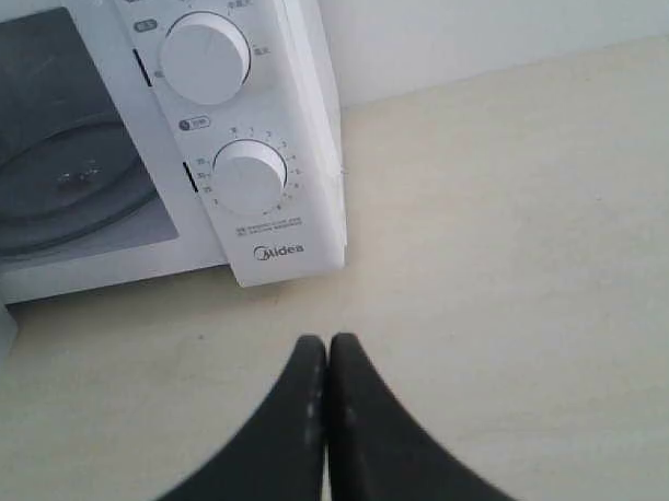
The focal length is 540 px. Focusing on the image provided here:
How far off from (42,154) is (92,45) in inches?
7.69

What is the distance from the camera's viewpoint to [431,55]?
2.017 feet

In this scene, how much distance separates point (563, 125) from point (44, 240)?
1.543 ft

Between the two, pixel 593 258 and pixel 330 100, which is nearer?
pixel 593 258

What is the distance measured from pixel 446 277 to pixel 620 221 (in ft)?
0.422

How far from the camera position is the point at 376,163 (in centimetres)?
53.0

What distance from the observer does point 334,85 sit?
57.3cm

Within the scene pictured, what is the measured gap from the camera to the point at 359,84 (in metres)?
0.637

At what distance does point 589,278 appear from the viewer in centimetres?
34.9

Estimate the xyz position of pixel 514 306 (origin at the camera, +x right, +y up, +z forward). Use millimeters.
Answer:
(113, -35, 345)

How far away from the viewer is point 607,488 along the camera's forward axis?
0.249 meters

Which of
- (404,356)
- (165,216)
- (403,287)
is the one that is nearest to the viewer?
(404,356)

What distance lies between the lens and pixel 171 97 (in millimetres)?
305

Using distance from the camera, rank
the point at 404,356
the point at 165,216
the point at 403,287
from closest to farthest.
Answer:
1. the point at 404,356
2. the point at 403,287
3. the point at 165,216

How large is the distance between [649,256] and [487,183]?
0.468 feet

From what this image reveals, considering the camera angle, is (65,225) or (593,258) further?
(65,225)

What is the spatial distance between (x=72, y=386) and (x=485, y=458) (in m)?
0.281

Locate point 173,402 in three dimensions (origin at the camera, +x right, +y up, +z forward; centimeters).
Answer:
(-10.3, -9.7, 35.0)

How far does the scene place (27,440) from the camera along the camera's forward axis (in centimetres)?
35.6

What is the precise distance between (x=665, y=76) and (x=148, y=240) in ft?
1.676

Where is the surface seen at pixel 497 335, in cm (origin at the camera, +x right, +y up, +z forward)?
(9.8, -5.1, 33.0)

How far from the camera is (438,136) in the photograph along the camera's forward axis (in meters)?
0.545
